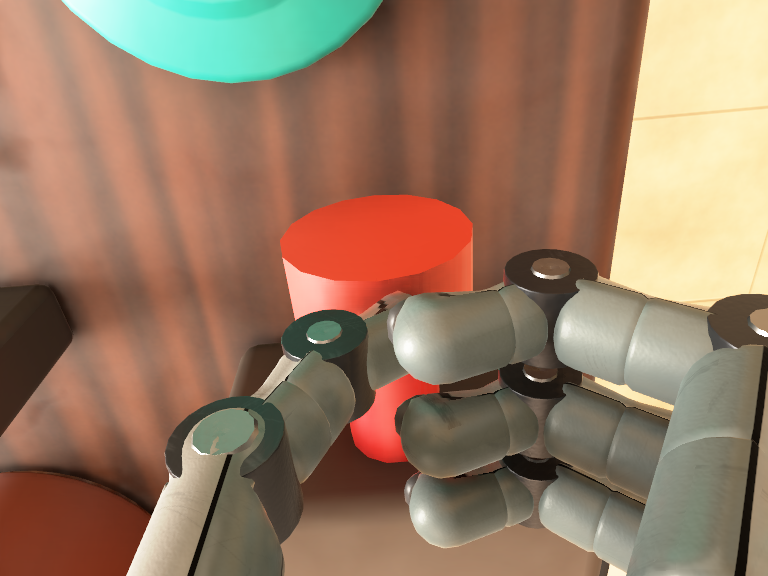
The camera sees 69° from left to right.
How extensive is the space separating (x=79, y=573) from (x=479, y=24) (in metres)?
0.26

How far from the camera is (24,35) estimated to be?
0.16m

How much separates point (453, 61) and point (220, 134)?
7.7cm

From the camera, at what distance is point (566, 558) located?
0.16 m

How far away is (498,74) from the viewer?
17.3cm

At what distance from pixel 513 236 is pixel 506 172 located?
25mm

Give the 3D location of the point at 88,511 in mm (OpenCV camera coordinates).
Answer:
(-131, 99, 249)

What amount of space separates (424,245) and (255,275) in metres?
0.10

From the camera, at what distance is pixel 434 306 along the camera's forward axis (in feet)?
0.26

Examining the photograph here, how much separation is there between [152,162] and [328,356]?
0.12m

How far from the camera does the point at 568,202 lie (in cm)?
19.6

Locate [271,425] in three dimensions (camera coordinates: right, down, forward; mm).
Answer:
(-17, 21, 85)

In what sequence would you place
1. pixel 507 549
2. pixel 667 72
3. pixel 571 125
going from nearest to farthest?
1. pixel 507 549
2. pixel 571 125
3. pixel 667 72

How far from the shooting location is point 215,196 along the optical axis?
19.2 centimetres

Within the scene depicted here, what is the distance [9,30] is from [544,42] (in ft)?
0.52

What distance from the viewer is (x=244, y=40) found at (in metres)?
0.14

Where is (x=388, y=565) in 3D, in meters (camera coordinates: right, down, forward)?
(0.001, 0.080, 0.162)

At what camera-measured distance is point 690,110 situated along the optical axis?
976mm

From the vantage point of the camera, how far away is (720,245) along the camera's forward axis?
43.97 inches

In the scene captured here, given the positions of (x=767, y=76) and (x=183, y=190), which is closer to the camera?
(x=183, y=190)

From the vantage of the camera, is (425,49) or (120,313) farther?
(120,313)

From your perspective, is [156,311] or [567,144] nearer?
[567,144]

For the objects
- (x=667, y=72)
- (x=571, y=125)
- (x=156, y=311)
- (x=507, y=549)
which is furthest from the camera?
(x=667, y=72)
